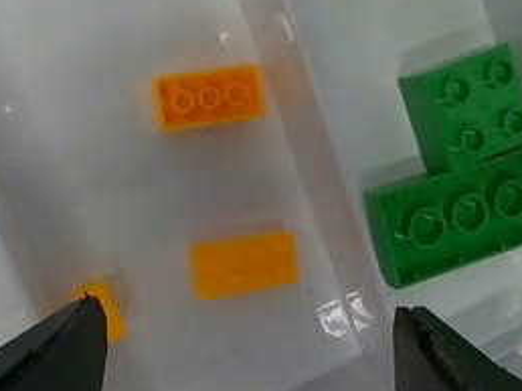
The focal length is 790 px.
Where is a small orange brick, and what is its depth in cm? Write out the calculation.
Location: (203, 98)
Endpoints: (156, 105), (263, 91)
Size in pixels = √((263 − 156)² + (105 − 91)²) = 108 px
Actual size ≈ 3.2 cm
Distance from the camera = focal length × actual size ÷ size in pixels = 790 × 3.2 ÷ 108 = 23.4 cm
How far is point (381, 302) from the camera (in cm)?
26.2
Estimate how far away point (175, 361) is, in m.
0.25
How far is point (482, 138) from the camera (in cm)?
24.6
